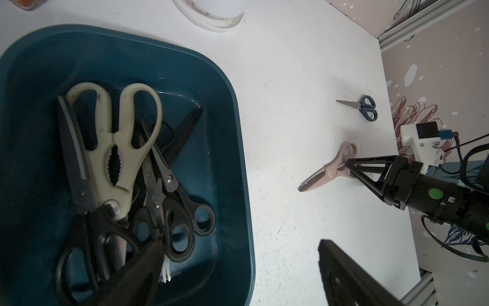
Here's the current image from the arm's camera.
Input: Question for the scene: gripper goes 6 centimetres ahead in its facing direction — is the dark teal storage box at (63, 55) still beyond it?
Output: Yes
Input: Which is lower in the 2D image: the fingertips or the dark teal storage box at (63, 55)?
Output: The fingertips are lower in the 2D image.
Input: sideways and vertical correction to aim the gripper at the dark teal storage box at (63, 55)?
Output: 13.6 centimetres to the left and 8.9 centimetres up, roughly.
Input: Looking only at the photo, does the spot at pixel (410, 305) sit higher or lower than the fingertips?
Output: The spot at pixel (410, 305) is lower in the photo.
